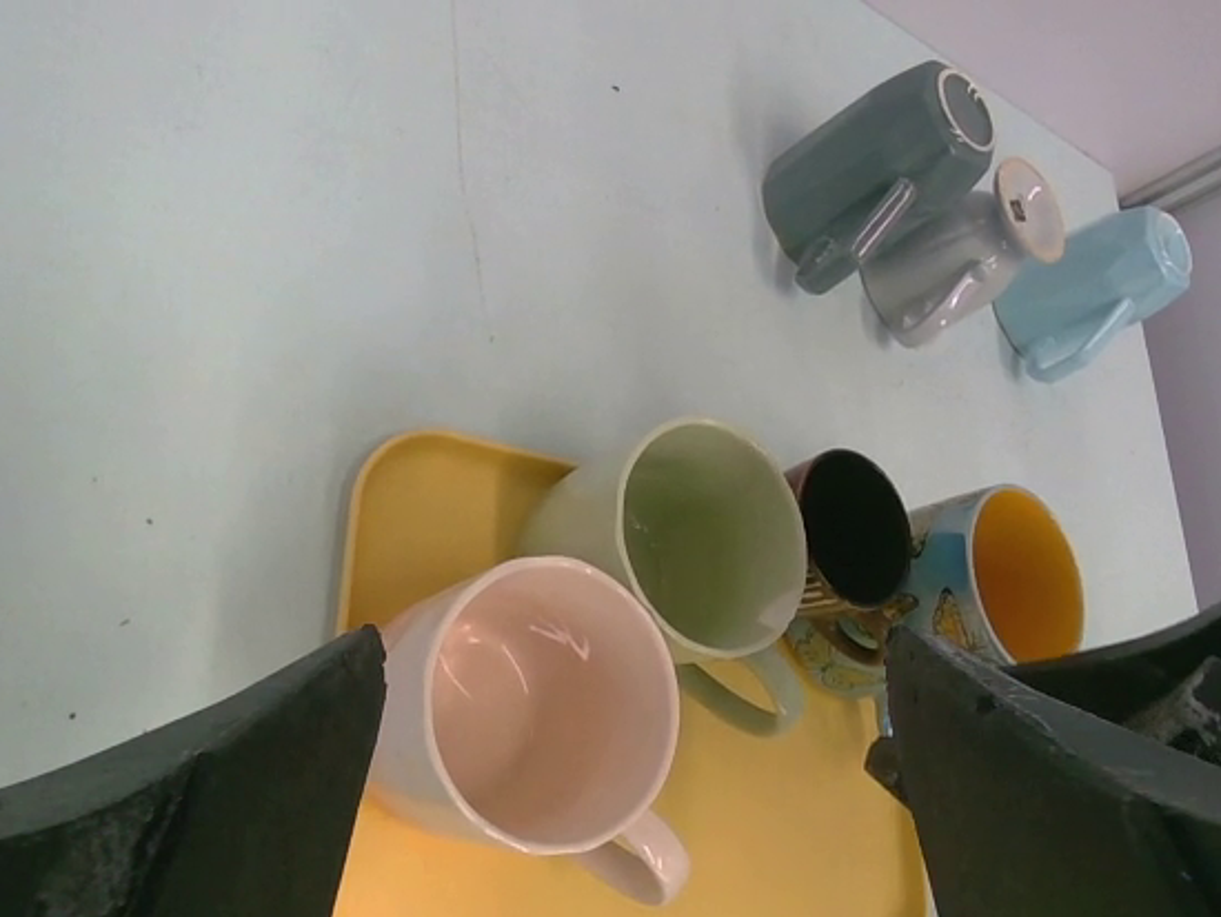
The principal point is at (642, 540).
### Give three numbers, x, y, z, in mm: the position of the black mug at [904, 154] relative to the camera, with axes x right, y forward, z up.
[135, 443, 198]

